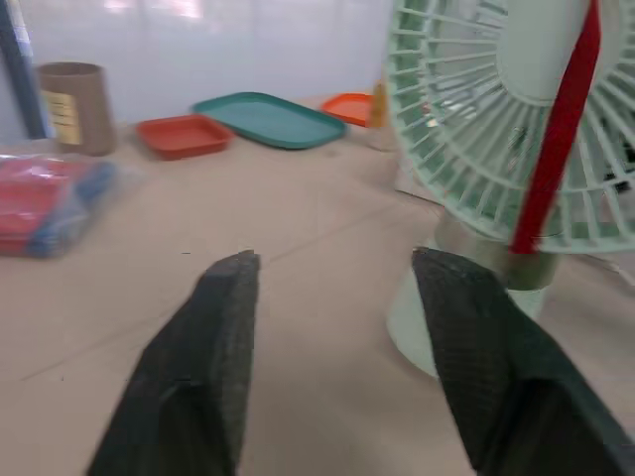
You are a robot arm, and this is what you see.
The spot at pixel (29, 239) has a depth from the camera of 13.2 inches.
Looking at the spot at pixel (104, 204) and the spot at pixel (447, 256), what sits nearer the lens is the spot at pixel (447, 256).
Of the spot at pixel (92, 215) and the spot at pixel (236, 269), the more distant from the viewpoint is the spot at pixel (92, 215).
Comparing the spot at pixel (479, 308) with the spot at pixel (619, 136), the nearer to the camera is the spot at pixel (479, 308).
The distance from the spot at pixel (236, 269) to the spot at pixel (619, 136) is 5.7 inches.
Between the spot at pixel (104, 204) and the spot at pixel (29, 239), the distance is 3.7 inches.
